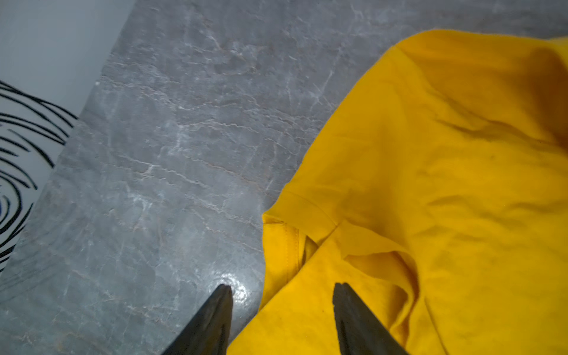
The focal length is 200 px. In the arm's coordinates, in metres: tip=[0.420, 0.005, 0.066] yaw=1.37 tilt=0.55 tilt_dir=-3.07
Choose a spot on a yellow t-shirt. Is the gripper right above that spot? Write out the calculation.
Yellow t-shirt: at (421, 207)
Spot straight below the gripper: (295, 253)
Error right in the image ≈ 0.089 m
Error up in the image ≈ 0.033 m
Image right, in the arm's axes = (cos(yaw), sin(yaw)) = (cos(1.37), sin(1.37)) = (0.199, 0.980)
Image up, in the arm's axes = (-sin(yaw), cos(yaw)) = (-0.980, 0.199)
Move = error right * image right + error up * image up = 0.089 * (0.199, 0.980) + 0.033 * (-0.980, 0.199) = (-0.015, 0.094) m
Target = tip + move = (0.420, 0.005) + (-0.015, 0.094) = (0.405, 0.099) m
Distance to move = sqrt((-0.015)^2 + 0.094^2) = 0.095 m
Lined up (within 0.02 m)? 0.095 >= 0.02, so no
